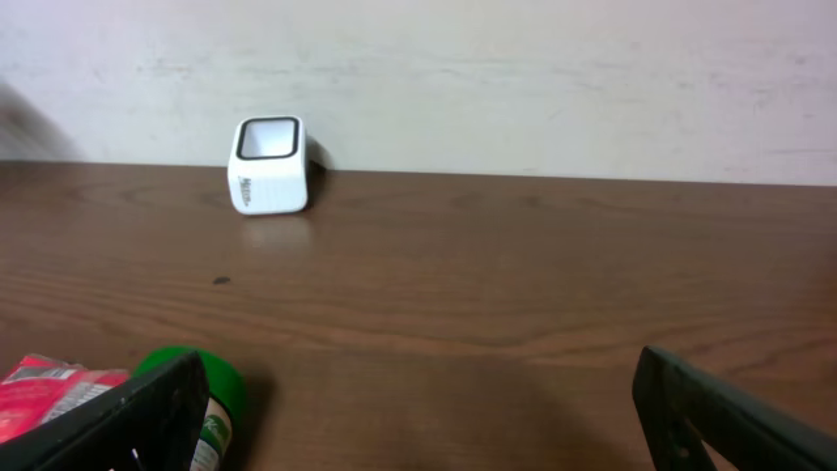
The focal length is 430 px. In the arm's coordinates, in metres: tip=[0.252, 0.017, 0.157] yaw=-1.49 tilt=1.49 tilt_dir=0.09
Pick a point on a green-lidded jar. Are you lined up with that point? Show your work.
Green-lidded jar: pixel (228, 391)
Where the gripper would land, going straight down: below the picture
Error right in the picture: about -0.114 m
Error up in the picture: about 0.104 m
Picture right, in the arm's axes = (cos(yaw), sin(yaw)) = (cos(-1.49), sin(-1.49)) = (0.081, -0.997)
Picture up, in the arm's axes = (-sin(yaw), cos(yaw)) = (0.997, 0.081)
Move = error right * picture right + error up * picture up = -0.114 * (0.081, -0.997) + 0.104 * (0.997, 0.081) = (0.094, 0.122) m
Target = tip + move = (0.252, 0.017) + (0.094, 0.122) = (0.346, 0.139) m
Distance to move = sqrt(0.094^2 + 0.122^2) = 0.154 m
Lined up (within 0.02 m)? 0.154 >= 0.02, so no
